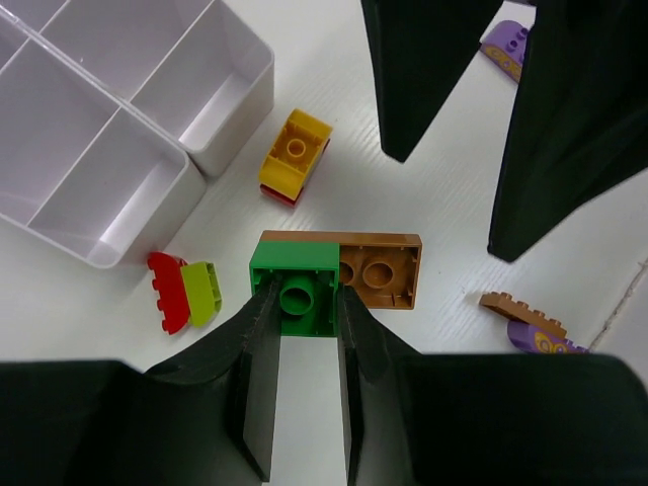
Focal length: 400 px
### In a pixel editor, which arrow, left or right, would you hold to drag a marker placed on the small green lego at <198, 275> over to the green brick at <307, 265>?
right

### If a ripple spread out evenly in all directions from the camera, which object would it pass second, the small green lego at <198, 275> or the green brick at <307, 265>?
the small green lego

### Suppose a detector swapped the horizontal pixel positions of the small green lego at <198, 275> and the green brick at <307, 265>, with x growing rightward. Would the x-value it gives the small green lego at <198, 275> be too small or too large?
too large

